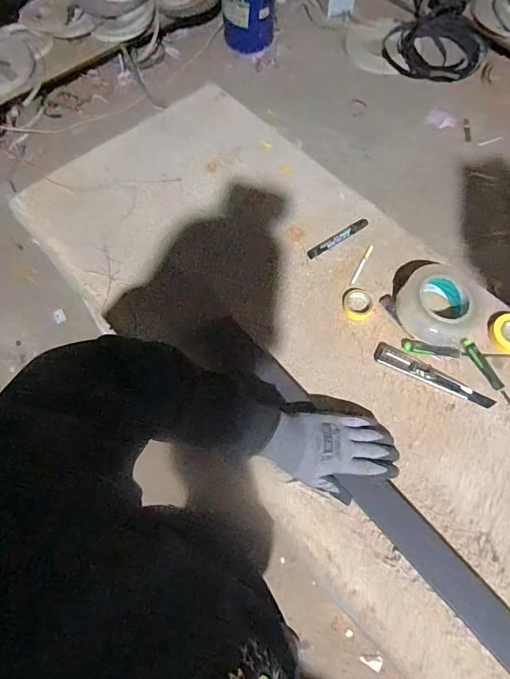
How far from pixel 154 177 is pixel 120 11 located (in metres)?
1.937

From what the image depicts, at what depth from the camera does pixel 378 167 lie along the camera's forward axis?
6.268 feet

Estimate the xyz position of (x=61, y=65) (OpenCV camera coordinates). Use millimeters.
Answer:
(-990, -1402, 2138)

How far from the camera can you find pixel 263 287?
2.380ft

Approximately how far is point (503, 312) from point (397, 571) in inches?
17.07

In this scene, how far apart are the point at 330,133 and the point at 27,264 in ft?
5.171

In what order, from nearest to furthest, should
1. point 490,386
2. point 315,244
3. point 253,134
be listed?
1. point 490,386
2. point 315,244
3. point 253,134

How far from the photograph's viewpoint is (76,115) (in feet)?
7.438

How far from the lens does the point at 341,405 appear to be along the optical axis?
25.05 inches

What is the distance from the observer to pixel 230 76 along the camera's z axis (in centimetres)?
228.0

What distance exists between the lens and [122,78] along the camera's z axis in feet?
7.394

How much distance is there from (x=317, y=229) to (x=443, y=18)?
2220 mm

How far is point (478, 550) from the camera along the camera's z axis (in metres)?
0.561

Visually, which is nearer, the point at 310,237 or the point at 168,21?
the point at 310,237

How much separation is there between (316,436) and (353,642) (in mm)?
1178

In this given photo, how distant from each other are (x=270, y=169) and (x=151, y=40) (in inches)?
77.88

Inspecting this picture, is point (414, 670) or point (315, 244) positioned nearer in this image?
point (414, 670)

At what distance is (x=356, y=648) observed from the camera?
1335 millimetres

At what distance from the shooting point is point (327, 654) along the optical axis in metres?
1.327

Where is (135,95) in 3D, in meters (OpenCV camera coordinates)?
(-0.653, -1.333, 2.285)

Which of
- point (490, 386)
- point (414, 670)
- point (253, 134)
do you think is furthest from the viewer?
point (253, 134)

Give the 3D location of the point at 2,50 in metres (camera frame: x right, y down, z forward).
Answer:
(-1.216, -1.394, 2.014)

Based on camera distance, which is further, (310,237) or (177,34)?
(177,34)
